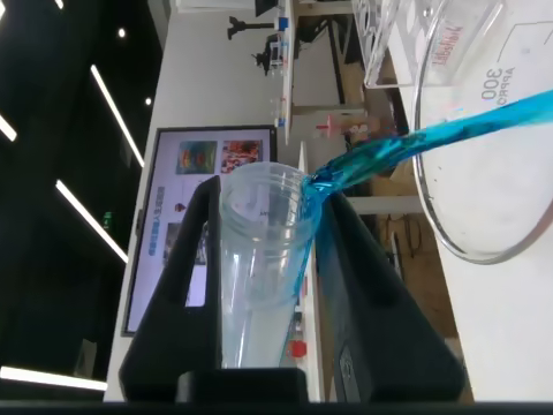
Please report the distance between the lens and the surface at (70, 345).
A) 3.93 m
B) 2.15 m
C) 13.14 m
D) 7.19 m
A
Please report the distance between the lens and the surface at (213, 138).
A) 3.39 m
B) 8.34 m
C) 5.32 m
D) 13.07 m
A
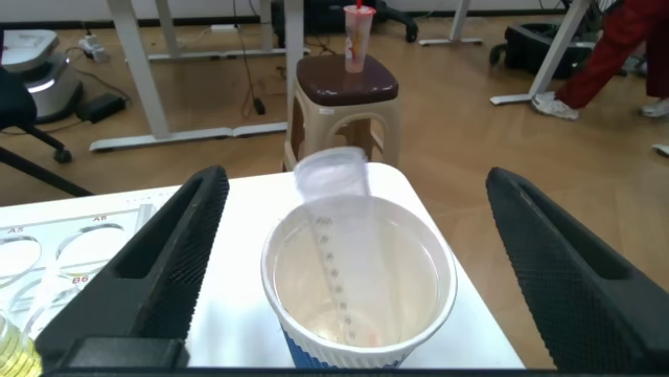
Please report the distance between the lens and the cup at (439, 261).
A) 0.27 m
B) 0.14 m
C) 0.07 m
B
Please report the distance between the lens and the emptied red tube at (333, 208).
A) 1.45 m
B) 0.69 m
C) 0.15 m
D) 0.32 m
C
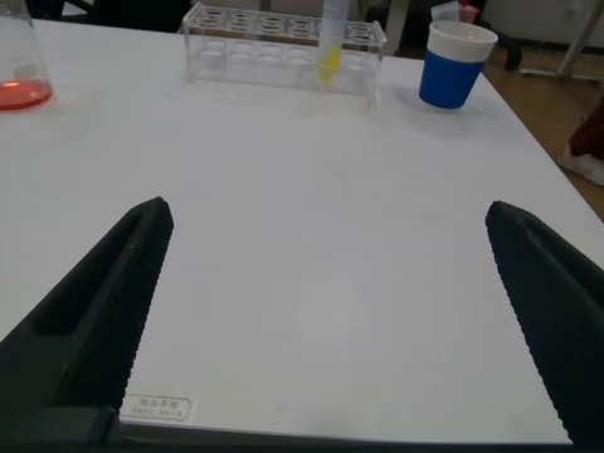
Please report the distance between the lens and the surface at (398, 422).
A) 0.42 m
B) 0.22 m
C) 0.79 m
B
Please report the distance between the lens and the surface at (413, 39).
A) 1.65 m
B) 9.68 m
C) 5.37 m
D) 2.98 m
D
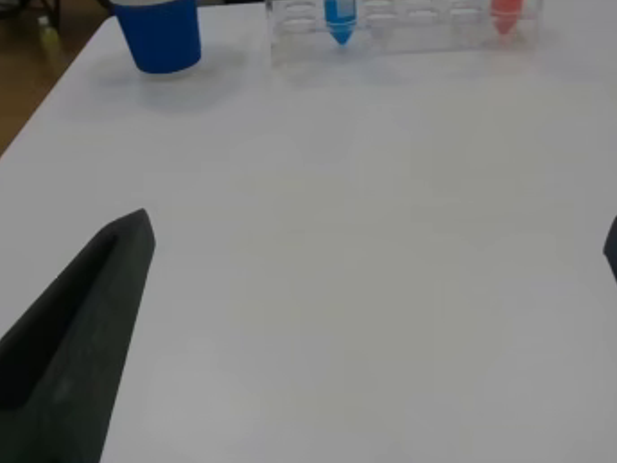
Please report the distance between the lens and the surface at (438, 169).
A) 0.38 m
B) 0.05 m
C) 0.10 m
D) 0.19 m
A
Please report the distance between the lens and the surface at (429, 349).
A) 0.27 m
B) 0.13 m
A
